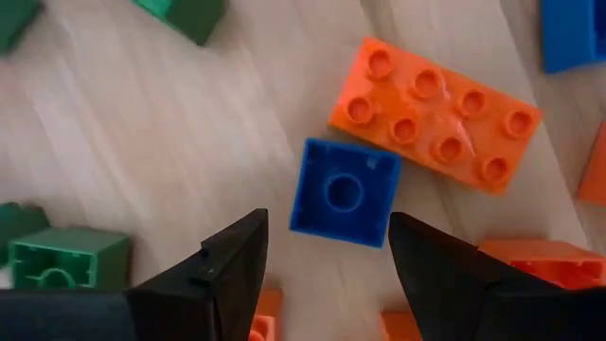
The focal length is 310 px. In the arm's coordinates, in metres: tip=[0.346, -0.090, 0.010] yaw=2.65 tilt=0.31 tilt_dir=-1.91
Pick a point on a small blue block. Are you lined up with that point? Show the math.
Small blue block: at (345, 192)
Spot straight below the gripper: (334, 227)
Error right in the picture ≈ 0.004 m
Error up in the picture ≈ 0.012 m
Picture right, in the arm's axes = (cos(yaw), sin(yaw)) = (cos(2.65), sin(2.65)) = (-0.882, 0.472)
Picture up, in the arm's axes = (-sin(yaw), cos(yaw)) = (-0.472, -0.882)
Move = error right × picture right + error up × picture up = 0.004 × (-0.882, 0.472) + 0.012 × (-0.472, -0.882) = (-0.009, -0.009) m
Goal = tip + move = (0.346, -0.090) + (-0.009, -0.009) = (0.337, -0.099) m
Distance to move = √((-0.009)² + (-0.009)²) = 0.013 m
Lined up (within 0.02 m)? 0.013 < 0.02, so yes
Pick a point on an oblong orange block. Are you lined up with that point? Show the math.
Oblong orange block: at (436, 113)
Spot straight below the gripper: (334, 227)
Error right in the picture ≈ 0.033 m
Error up in the picture ≈ 0.039 m
Picture right, in the arm's axes = (cos(yaw), sin(yaw)) = (cos(2.65), sin(2.65)) = (-0.882, 0.472)
Picture up, in the arm's axes = (-sin(yaw), cos(yaw)) = (-0.472, -0.882)
Move = error right × picture right + error up × picture up = 0.033 × (-0.882, 0.472) + 0.039 × (-0.472, -0.882) = (-0.048, -0.019) m
Goal = tip + move = (0.346, -0.090) + (-0.048, -0.019) = (0.298, -0.109) m
Distance to move = √((-0.048)² + (-0.019)²) = 0.052 m
Lined up (within 0.02 m)? 0.052 ≥ 0.02, so no
